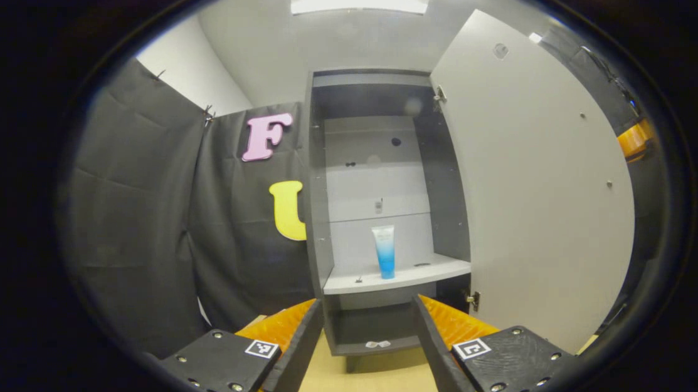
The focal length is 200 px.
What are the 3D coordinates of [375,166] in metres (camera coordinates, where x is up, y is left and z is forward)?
(0.127, -0.099, 0.751)

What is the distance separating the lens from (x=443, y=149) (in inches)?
21.38

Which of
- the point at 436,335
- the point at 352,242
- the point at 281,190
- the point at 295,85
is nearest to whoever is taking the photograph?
the point at 436,335

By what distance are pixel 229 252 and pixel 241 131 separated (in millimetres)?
849

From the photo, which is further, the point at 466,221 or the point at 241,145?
the point at 241,145

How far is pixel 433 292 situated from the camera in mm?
630

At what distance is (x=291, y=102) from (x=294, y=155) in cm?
51.9

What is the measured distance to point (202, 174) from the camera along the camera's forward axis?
3.209 feet

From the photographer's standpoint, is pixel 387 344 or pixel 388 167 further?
pixel 388 167

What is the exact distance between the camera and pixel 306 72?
209.3 centimetres

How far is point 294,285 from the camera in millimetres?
883

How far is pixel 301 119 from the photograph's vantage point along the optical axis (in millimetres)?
1169

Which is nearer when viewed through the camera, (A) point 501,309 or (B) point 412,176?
(A) point 501,309

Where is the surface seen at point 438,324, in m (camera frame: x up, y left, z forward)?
(-0.087, -0.051, 0.086)

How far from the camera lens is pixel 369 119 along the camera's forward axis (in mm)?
802

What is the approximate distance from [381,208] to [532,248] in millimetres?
536

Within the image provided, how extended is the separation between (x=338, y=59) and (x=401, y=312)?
2715mm

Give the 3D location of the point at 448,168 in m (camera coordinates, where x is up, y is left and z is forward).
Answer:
(0.094, -0.289, 0.531)

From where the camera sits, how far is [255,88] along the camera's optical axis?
7.414ft

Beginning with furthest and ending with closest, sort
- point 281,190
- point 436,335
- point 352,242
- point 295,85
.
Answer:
point 295,85 → point 281,190 → point 352,242 → point 436,335

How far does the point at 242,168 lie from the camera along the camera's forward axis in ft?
3.403

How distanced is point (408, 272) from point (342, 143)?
58.9cm

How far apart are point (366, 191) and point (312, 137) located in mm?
319
